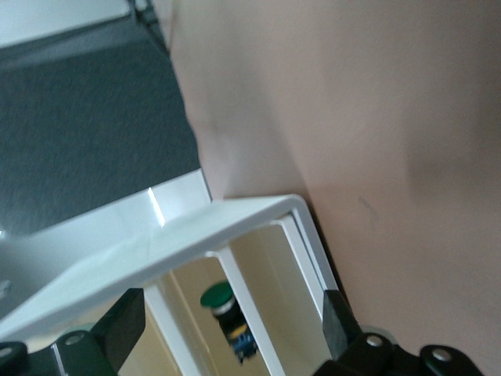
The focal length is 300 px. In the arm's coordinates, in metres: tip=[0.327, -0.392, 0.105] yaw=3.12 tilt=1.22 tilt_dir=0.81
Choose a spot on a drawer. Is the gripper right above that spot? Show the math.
Drawer: pixel (258, 314)
Spot straight below the gripper: (386, 221)
Gap right in the picture ~ -0.022 m
Gap up in the picture ~ -0.107 m
Picture right, in the arm's axes = (cos(yaw), sin(yaw)) = (cos(3.12), sin(3.12)) = (-1.000, 0.022)
Picture up, in the arm's axes = (-sin(yaw), cos(yaw)) = (-0.022, -1.000)
Move = gap right * picture right + gap up * picture up = -0.022 * (-1.000, 0.022) + (-0.107) * (-0.022, -1.000) = (0.024, 0.107) m
Target = tip + move = (0.327, -0.392) + (0.024, 0.107) = (0.351, -0.285) m
Length of the move = sqrt(0.024**2 + 0.107**2) = 0.110 m
Lined up (within 0.02 m)? 0.110 >= 0.02, so no
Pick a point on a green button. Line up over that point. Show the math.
Green button: pixel (220, 298)
Spot straight below the gripper: (386, 221)
Gap right in the picture ~ -0.061 m
Gap up in the picture ~ -0.132 m
Picture right, in the arm's axes = (cos(yaw), sin(yaw)) = (cos(3.12), sin(3.12)) = (-1.000, 0.022)
Picture up, in the arm's axes = (-sin(yaw), cos(yaw)) = (-0.022, -1.000)
Move = gap right * picture right + gap up * picture up = -0.061 * (-1.000, 0.022) + (-0.132) * (-0.022, -1.000) = (0.064, 0.131) m
Target = tip + move = (0.327, -0.392) + (0.064, 0.131) = (0.391, -0.261) m
Length of the move = sqrt(0.064**2 + 0.131**2) = 0.146 m
Lined up already (within 0.02 m)? 0.146 >= 0.02, so no
